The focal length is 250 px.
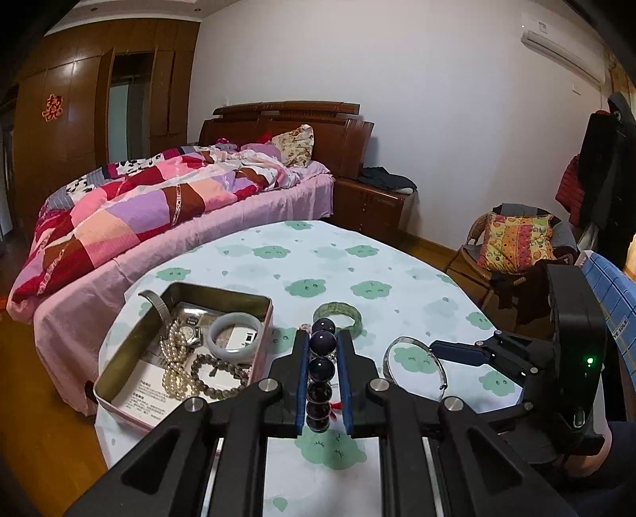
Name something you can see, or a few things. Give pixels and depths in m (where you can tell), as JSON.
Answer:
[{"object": "pale bangle", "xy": [235, 335]}, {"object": "cushion", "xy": [513, 242], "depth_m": 0.905}, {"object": "open tin box", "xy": [119, 370]}, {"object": "dark purple bead bracelet", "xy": [320, 374]}]

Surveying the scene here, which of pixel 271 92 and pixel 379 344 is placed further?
pixel 271 92

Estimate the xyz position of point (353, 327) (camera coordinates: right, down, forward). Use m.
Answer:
(0.043, 0.071, 0.317)

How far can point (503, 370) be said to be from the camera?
15.2cm

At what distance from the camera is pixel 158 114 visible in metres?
2.16

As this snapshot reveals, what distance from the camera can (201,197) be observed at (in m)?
0.96

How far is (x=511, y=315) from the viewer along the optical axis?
2.759ft

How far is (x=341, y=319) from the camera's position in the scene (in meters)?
0.34

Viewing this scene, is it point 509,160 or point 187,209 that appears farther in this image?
point 509,160

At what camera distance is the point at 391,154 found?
174.5cm

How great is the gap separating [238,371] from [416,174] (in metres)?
1.92

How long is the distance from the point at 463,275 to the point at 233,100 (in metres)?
2.89

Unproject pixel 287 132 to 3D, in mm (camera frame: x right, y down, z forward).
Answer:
(-278, -1198, 1810)

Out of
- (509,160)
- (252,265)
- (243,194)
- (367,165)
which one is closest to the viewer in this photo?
(252,265)

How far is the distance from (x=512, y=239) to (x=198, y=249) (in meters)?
1.28

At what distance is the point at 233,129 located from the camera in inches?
83.23

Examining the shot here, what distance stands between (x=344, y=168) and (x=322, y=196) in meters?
0.34

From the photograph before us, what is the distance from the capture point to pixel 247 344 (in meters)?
0.28
